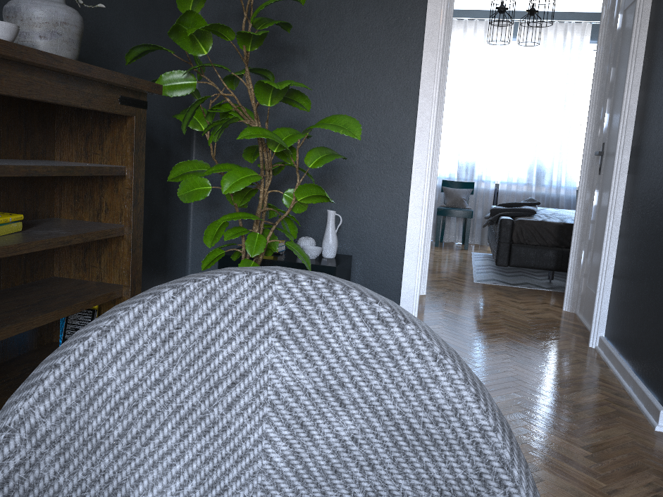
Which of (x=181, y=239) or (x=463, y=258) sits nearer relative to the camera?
(x=181, y=239)

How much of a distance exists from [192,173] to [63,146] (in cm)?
63

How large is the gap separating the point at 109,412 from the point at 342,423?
21cm

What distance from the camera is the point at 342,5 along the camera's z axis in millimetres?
3572

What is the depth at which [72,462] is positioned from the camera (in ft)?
1.73

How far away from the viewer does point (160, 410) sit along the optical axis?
0.57m

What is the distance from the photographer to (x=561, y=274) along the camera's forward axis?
6.03m

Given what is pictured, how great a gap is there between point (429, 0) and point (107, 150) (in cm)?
198

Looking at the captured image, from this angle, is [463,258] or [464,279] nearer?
[464,279]

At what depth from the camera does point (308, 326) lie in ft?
1.96

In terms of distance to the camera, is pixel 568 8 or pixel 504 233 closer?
pixel 504 233

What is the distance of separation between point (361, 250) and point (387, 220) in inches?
9.3

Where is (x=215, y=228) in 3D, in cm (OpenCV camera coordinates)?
(-53, -9, 287)

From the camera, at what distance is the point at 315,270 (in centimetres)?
324

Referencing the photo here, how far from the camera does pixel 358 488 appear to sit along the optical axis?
22.9 inches

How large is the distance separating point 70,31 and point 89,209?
738mm

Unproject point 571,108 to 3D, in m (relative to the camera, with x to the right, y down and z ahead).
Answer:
(2.90, -1.69, 7.56)

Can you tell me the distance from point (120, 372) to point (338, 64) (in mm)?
3294

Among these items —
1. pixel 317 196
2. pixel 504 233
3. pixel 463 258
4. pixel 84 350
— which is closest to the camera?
pixel 84 350

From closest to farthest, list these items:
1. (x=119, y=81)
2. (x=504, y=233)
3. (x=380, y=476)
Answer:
(x=380, y=476), (x=119, y=81), (x=504, y=233)

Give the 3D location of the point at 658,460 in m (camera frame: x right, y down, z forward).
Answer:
(1.11, 0.72, 2.12)

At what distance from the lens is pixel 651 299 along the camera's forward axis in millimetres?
2708

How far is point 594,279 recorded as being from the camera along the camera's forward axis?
3993mm
